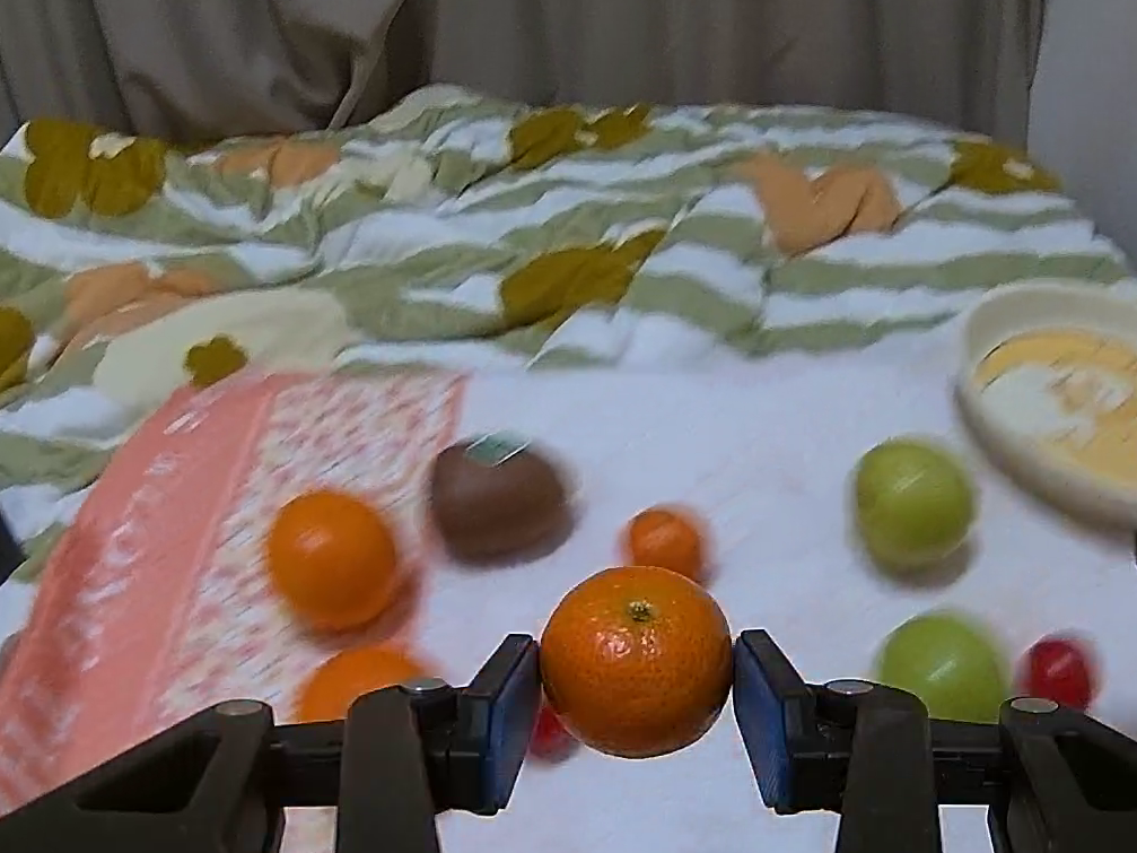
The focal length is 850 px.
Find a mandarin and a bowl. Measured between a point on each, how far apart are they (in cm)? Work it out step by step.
Mandarin: at (636, 661), depth: about 13.5 cm
Bowl: at (990, 331), depth: about 45.0 cm
Offset across the image: about 22.8 cm
Depth offset = 45.0 - 13.5 = 31.5 cm
Distance = sqrt(offset across the image^2 + depth offset^2) = sqrt(22.8^2 + 31.5^2) = 38.9 cm
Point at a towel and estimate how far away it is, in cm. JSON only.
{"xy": [754, 421], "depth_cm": 42.2}
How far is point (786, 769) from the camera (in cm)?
10.5
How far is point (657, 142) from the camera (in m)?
1.175
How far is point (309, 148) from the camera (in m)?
1.095
